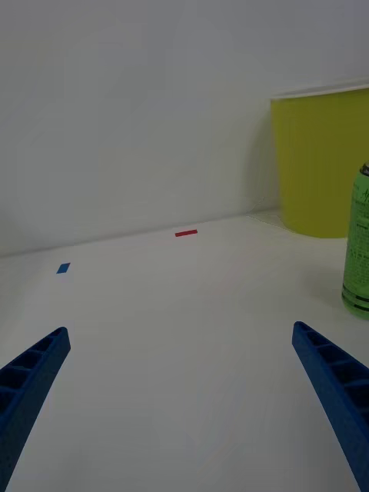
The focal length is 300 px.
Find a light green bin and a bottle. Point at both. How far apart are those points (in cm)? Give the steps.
Light green bin: at (324, 170), depth ~ 45.4 cm
Bottle: at (356, 244), depth ~ 31.1 cm
Offset across the image ~ 11.9 cm
Depth offset = 45.4 - 31.1 = 14.3 cm
Total distance = sqrt(offset across the image**2 + depth offset**2) = sqrt(11.9**2 + 14.3**2) = 18.6 cm
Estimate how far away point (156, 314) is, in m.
0.407
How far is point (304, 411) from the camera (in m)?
0.250
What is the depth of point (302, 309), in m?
0.369
